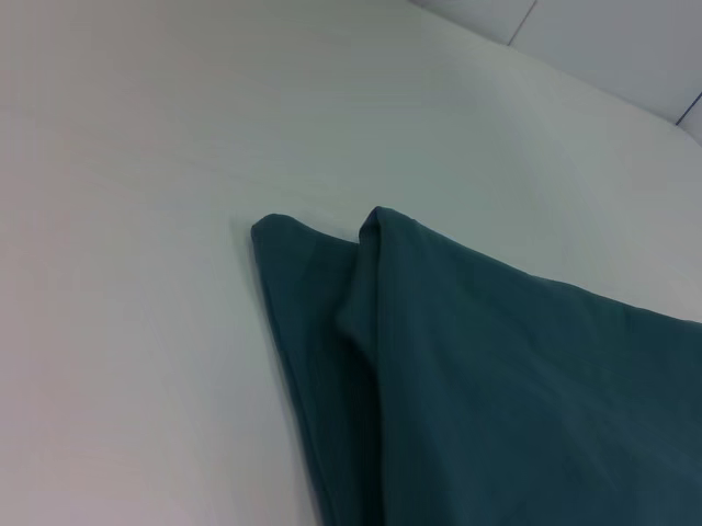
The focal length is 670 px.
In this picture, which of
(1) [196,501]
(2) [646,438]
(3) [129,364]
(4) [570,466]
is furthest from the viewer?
(2) [646,438]

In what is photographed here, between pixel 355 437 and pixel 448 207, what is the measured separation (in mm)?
238

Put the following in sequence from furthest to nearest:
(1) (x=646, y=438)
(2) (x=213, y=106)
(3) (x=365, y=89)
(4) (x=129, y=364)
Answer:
(3) (x=365, y=89), (2) (x=213, y=106), (1) (x=646, y=438), (4) (x=129, y=364)

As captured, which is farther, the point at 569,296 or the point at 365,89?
the point at 365,89

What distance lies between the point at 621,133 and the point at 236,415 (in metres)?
0.816

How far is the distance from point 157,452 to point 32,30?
279 millimetres

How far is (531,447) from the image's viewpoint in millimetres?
299

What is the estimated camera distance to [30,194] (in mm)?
278

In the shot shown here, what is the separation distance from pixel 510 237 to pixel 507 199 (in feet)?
0.204

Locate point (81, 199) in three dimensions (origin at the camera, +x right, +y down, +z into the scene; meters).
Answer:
(-0.113, -0.029, 0.290)

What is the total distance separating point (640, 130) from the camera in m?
0.978

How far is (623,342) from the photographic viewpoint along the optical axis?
1.397ft

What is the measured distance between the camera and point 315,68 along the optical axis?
0.547m

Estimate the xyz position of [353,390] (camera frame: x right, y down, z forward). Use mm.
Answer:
(4, 51, 277)

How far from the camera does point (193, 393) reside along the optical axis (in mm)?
238

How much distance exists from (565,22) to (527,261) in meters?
0.672

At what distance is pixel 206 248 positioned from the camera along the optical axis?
11.98 inches

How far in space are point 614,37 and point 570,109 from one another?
0.236m

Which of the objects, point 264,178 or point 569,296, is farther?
point 569,296

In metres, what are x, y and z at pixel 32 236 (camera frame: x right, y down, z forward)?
(-0.120, -0.012, 0.261)

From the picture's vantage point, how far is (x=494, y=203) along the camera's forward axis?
50.5 cm

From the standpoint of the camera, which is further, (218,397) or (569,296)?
(569,296)

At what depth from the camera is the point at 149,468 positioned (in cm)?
20.8
